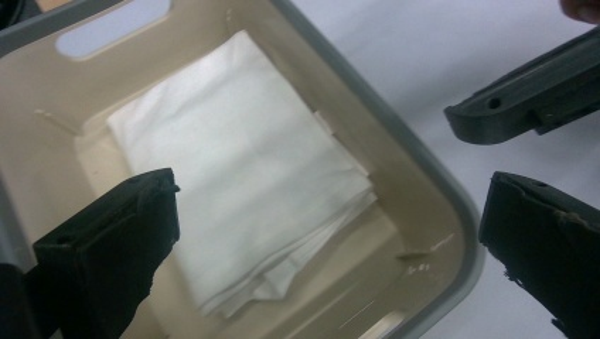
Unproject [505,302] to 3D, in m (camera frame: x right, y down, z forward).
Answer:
(0.145, 0.094, 0.215)

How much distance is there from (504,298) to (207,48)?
0.308 m

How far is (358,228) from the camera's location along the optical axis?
22.8 cm

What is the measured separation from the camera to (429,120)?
0.856ft

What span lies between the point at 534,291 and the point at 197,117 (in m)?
0.212

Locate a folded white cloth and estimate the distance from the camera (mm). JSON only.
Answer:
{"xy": [241, 170], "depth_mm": 212}

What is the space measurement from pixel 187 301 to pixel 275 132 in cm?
13.4

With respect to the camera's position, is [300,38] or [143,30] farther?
[143,30]

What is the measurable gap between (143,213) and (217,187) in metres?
0.139

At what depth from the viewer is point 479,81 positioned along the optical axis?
0.898 ft

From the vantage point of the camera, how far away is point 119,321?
63 millimetres

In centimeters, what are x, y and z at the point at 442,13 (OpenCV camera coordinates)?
(13.9, -15.4, 29.9)

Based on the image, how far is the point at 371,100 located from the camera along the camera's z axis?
171mm

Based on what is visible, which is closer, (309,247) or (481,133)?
(481,133)

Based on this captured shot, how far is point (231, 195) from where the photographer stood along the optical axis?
0.207 metres

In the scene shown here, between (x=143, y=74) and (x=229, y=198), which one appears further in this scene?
(x=143, y=74)

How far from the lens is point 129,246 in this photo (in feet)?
0.218

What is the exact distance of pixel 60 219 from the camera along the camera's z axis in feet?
0.598
